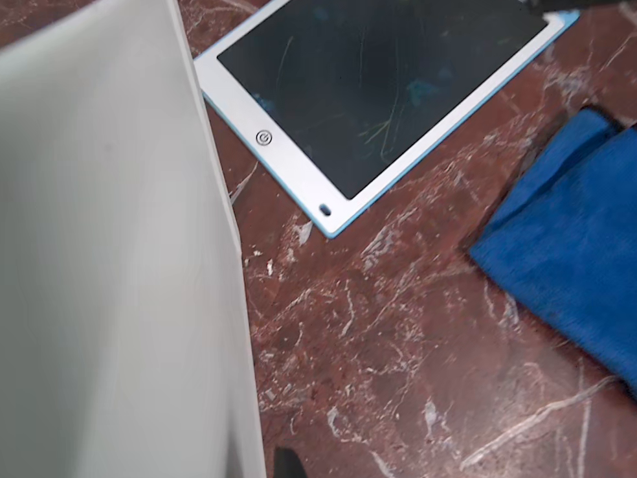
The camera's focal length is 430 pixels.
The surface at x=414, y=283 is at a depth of 33.3 cm.
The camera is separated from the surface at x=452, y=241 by 34.5 cm.
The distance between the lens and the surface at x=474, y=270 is 34.1 cm.
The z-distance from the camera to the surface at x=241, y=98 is 35.5 cm.
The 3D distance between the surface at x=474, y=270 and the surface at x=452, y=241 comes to 2.4 cm.
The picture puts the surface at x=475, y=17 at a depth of 39.8 cm.
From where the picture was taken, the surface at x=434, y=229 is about 34.6 cm away.
